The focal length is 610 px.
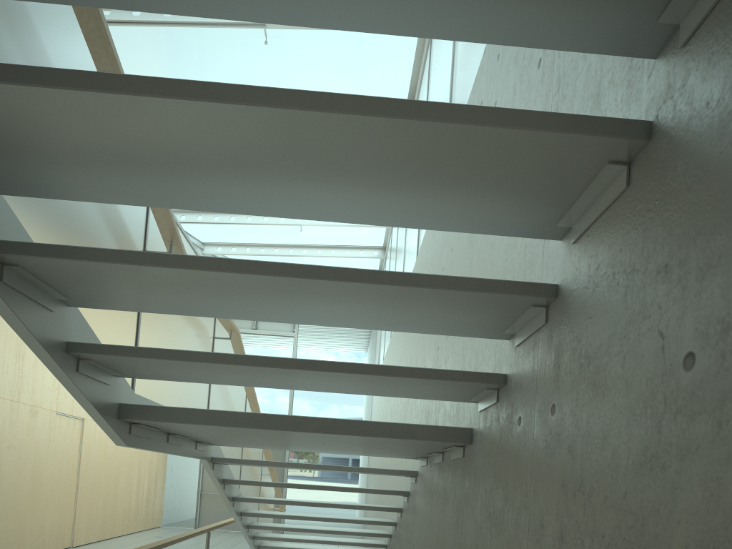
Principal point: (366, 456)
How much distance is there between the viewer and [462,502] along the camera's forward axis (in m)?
2.73

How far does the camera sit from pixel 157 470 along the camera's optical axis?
13549 mm

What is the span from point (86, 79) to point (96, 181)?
39cm

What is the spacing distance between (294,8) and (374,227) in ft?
37.2

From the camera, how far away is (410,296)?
5.59ft

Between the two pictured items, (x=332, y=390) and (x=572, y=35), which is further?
(x=332, y=390)

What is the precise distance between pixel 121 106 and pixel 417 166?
0.60m

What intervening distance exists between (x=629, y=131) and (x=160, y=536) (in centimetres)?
1202

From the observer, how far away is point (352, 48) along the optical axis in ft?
22.1

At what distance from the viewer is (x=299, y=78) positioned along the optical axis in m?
7.25

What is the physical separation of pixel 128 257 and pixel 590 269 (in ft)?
3.83

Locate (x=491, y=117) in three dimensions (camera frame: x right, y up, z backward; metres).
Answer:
(0.24, 0.64, -1.15)

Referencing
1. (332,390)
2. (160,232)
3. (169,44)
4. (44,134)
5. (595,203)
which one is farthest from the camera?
(169,44)

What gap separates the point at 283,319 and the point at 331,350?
12.7m

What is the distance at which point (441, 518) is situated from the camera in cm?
328

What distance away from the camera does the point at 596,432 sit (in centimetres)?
132

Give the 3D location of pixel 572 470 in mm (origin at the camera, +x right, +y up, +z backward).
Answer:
(490, -34, -1444)

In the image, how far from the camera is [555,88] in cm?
178

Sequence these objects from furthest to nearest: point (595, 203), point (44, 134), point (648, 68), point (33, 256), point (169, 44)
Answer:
point (169, 44) → point (33, 256) → point (595, 203) → point (44, 134) → point (648, 68)

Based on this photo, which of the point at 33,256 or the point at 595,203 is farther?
the point at 33,256

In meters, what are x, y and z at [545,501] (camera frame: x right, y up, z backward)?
(0.48, -0.12, -1.62)

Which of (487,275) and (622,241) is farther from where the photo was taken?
(487,275)

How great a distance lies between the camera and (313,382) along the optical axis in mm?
2343
